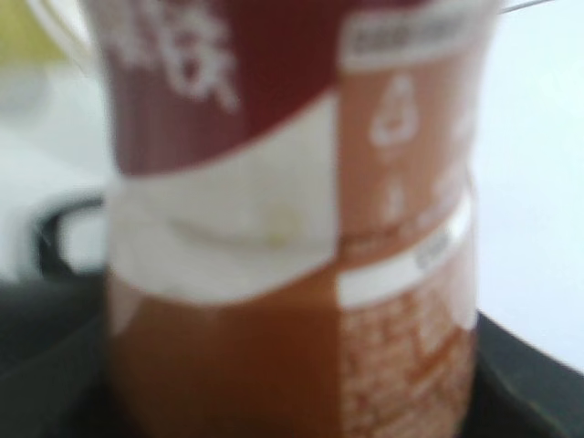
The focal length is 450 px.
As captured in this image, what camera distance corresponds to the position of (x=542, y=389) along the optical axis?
65mm
